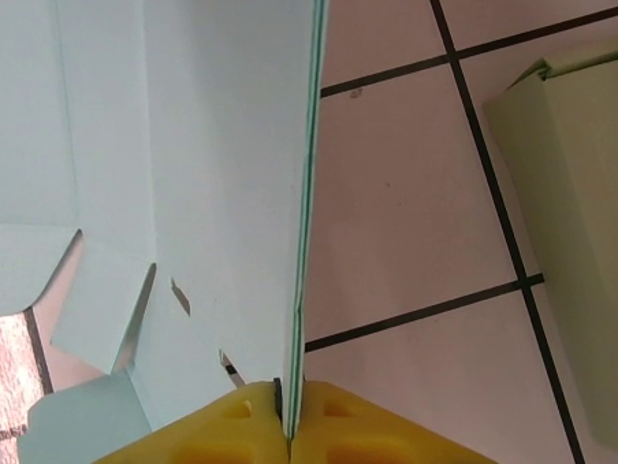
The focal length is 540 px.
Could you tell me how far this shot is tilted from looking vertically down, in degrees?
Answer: 4
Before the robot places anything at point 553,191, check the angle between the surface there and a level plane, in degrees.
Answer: 87
